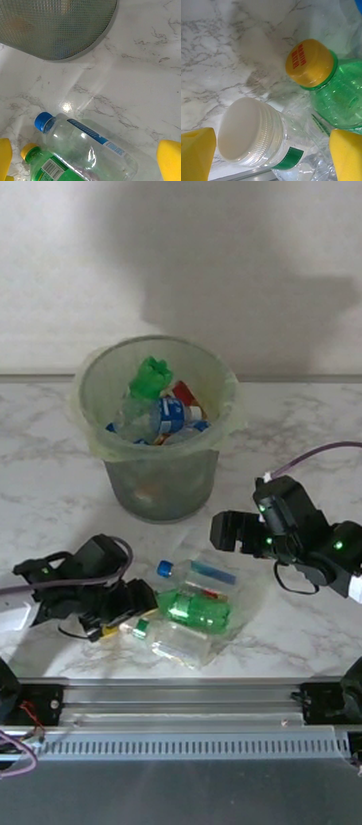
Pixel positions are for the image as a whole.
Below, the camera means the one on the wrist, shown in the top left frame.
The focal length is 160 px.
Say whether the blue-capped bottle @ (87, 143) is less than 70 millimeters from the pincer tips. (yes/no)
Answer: no
